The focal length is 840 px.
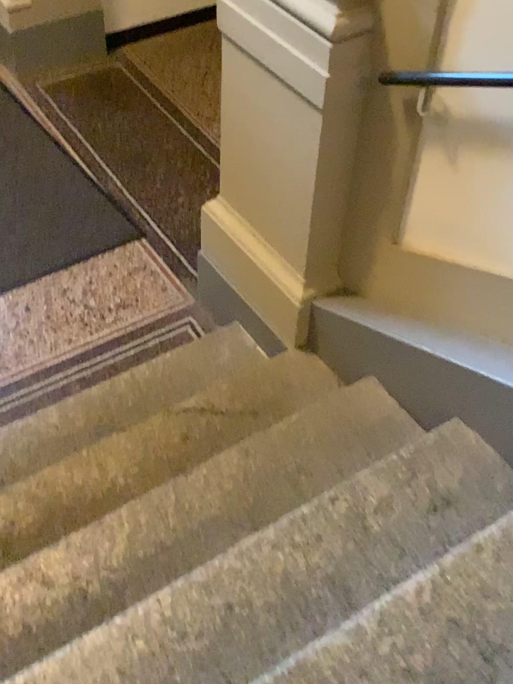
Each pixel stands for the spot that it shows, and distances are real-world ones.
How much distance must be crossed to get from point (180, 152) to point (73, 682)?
287 centimetres

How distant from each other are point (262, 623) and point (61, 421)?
119cm

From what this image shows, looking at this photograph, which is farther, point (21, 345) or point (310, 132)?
point (21, 345)

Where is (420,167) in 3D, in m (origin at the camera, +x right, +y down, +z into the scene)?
(0.44, -0.47, 2.25)

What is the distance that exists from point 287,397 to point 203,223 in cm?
74

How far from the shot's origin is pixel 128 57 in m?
4.67

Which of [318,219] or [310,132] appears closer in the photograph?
[310,132]

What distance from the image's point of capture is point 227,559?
1.99 m

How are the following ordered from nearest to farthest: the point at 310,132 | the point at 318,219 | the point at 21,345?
the point at 310,132 < the point at 318,219 < the point at 21,345

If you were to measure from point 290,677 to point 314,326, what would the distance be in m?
1.32

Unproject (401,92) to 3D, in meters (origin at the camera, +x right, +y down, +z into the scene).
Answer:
(0.38, -0.65, 2.18)

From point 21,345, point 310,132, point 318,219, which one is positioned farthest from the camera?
point 21,345

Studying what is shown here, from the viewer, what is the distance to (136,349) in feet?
10.3

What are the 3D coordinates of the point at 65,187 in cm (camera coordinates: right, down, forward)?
(-89, -72, 385)

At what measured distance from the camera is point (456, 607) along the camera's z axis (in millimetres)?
1757

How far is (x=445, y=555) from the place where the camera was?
1871mm

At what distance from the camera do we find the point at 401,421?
2.44m

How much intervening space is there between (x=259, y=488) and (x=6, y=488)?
31.5 inches

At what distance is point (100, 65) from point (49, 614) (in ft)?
11.2

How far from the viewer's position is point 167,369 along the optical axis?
298cm

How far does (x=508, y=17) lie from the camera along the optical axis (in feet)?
5.88

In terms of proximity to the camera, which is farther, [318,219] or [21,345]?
[21,345]

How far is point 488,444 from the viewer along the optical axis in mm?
2196
